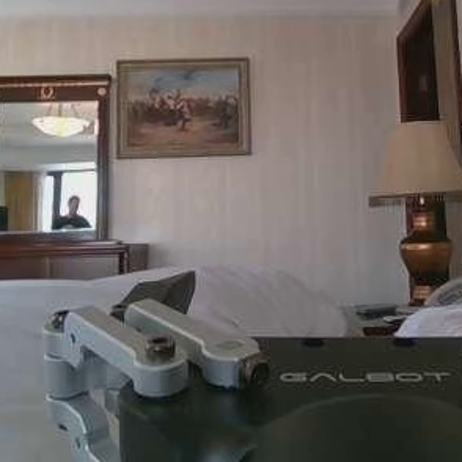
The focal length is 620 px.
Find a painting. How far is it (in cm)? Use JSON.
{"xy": [183, 107], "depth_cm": 371.4}
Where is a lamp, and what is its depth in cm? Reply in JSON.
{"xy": [420, 170], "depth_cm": 232.8}
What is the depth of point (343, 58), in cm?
383.8
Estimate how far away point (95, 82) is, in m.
3.629
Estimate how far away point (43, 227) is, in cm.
352.6
